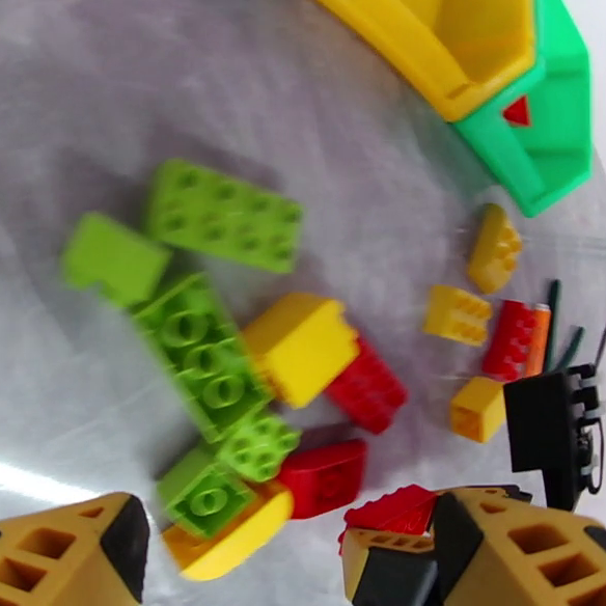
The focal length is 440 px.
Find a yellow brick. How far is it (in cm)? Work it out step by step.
Location: (301, 341)
Edge pixels: (265, 375), (342, 311)
Span in the image = √((342 - 265)² + (375 - 311)²) = 100 px
Real span ≈ 4.3 cm
Distance = focal length × real span / span in the image = 440 × 4.3 / 100 = 18.9 cm
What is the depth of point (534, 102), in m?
0.304
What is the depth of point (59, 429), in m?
0.155
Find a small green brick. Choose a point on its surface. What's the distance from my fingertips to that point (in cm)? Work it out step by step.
Where the fingertips would meet: pixel (304, 513), depth ≈ 9.0 cm
Small green brick: pixel (203, 210), depth ≈ 16.0 cm
Forward = object depth - fingertip depth = 16.0 - 9.0 = 7.0 cm
Right of the fingertips ≈ -3.6 cm
Down from the fingertips ≈ -8.2 cm
Straight-line distance = √(forward² + right² + down²) = √(7.0² + (-3.6)² + (-8.2)²) = 11.4 cm
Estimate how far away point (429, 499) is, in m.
0.230
